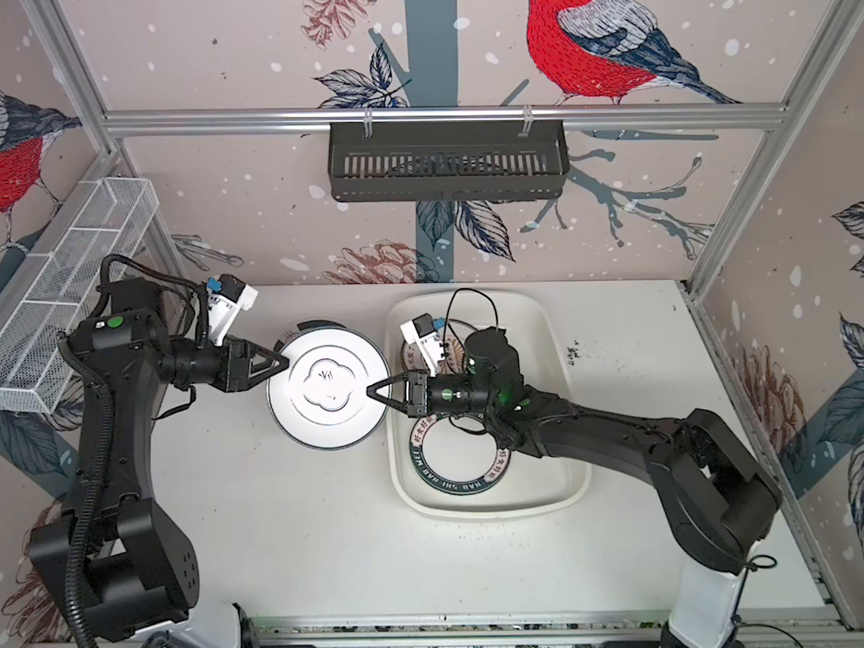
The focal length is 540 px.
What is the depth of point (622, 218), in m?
1.148
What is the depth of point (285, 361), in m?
0.754
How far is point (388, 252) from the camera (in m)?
1.211
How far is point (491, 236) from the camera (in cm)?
118.9
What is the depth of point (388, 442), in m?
0.890
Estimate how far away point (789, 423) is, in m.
0.965
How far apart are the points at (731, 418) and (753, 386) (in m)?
0.104
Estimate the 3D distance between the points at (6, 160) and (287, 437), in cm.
55.8
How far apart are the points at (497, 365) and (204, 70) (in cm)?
69.9
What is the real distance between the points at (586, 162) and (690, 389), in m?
0.490
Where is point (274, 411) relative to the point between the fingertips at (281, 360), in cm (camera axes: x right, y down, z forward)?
-0.9, 7.4, -0.2
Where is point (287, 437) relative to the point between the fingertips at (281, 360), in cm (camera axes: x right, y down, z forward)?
0.9, 11.0, -0.2
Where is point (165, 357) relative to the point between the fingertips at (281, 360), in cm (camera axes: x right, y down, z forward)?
-9.4, -1.0, -15.6
